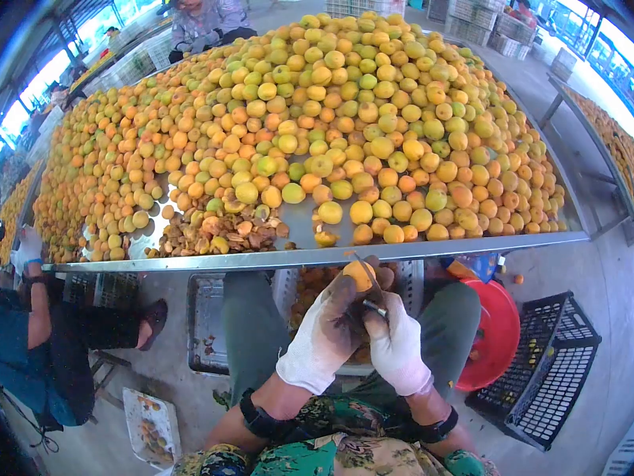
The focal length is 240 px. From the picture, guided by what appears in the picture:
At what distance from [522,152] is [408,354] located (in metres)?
0.560

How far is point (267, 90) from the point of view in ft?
1.537

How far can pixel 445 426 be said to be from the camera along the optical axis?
0.722ft

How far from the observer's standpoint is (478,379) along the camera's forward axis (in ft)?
1.974

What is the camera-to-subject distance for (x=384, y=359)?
9.63 inches

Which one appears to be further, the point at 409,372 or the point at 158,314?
the point at 158,314

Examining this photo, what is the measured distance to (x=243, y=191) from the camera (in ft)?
1.480

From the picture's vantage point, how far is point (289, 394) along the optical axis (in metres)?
0.245

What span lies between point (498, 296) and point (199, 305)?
1.129 meters

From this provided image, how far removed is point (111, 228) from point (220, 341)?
55.0cm

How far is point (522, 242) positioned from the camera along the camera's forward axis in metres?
0.379

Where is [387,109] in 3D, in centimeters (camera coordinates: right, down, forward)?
(14.9, -28.1, 46.4)

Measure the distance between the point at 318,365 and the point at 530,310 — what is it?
830mm

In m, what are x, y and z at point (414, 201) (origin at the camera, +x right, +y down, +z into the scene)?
(0.186, -0.071, 0.437)

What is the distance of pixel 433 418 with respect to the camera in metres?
0.226

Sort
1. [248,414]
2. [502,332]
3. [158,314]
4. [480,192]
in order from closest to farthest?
[248,414] < [480,192] < [502,332] < [158,314]

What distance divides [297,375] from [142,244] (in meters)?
0.527

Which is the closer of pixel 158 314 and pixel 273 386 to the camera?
pixel 273 386

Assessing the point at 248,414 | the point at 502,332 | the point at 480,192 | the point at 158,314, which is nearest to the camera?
the point at 248,414

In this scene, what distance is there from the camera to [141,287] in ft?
2.672

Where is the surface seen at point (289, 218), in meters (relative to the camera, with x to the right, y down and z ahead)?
(-0.056, -0.039, 0.499)

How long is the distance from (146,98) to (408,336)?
0.940 metres
